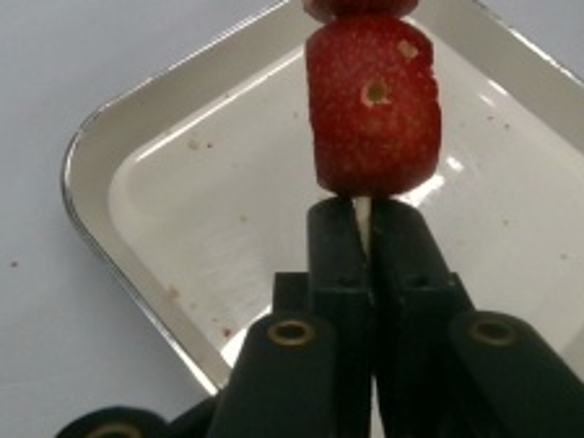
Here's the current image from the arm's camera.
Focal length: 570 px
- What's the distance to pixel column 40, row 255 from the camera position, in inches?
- 6 inches
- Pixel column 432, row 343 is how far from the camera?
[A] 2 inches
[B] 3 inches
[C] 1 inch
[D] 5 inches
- [B] 3 inches
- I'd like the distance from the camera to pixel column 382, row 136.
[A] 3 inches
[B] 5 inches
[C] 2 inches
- [A] 3 inches
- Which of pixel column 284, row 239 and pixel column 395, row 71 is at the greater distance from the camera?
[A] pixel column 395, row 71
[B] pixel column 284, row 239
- [B] pixel column 284, row 239
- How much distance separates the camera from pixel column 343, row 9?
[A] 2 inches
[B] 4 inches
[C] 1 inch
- [B] 4 inches
